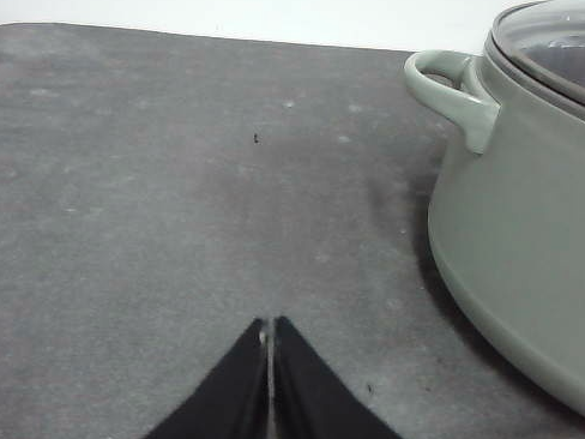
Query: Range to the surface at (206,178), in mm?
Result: 409 mm
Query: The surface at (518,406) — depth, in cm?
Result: 26.1 cm
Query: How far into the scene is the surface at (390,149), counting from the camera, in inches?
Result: 18.7 in
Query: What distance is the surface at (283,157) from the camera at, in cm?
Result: 44.8 cm
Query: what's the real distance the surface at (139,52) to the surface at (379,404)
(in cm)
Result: 53.1 cm
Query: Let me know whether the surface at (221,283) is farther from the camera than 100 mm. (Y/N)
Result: Y
